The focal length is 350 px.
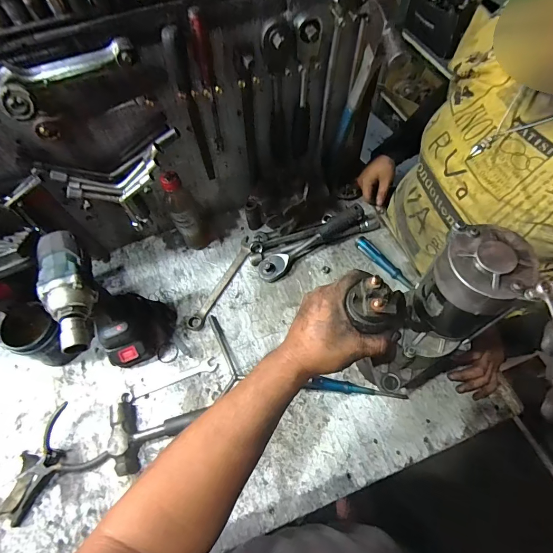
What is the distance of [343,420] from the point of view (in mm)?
575

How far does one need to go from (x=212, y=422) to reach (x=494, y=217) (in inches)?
18.11

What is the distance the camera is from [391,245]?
28.14 inches

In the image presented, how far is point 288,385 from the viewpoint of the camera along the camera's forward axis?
15.37 inches

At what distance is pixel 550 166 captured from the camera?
17.53 inches

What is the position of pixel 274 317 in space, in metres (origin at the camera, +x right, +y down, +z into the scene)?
(-0.003, 0.077, 0.665)

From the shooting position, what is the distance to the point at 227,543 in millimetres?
507

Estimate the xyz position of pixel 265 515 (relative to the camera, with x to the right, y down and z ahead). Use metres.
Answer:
(-0.017, 0.354, 0.525)

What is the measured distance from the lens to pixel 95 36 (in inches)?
17.20

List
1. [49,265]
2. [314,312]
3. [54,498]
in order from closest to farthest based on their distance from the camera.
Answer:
[314,312] < [49,265] < [54,498]

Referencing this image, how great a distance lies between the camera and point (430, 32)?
1359mm

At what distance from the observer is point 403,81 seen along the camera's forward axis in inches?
62.37

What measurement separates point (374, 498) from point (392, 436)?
4.988ft

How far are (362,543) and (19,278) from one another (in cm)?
59.9

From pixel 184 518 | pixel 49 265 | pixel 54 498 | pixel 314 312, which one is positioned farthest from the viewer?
pixel 54 498

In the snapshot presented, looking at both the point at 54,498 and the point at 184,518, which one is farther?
the point at 54,498

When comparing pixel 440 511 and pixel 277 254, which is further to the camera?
pixel 440 511

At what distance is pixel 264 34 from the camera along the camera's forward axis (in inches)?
18.99

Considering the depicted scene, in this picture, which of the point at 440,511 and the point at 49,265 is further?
the point at 440,511

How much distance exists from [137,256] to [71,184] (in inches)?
9.91

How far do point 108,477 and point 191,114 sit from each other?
1.900 feet

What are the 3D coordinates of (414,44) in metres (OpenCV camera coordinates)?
(0.560, -0.942, 1.437)

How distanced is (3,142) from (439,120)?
0.646m
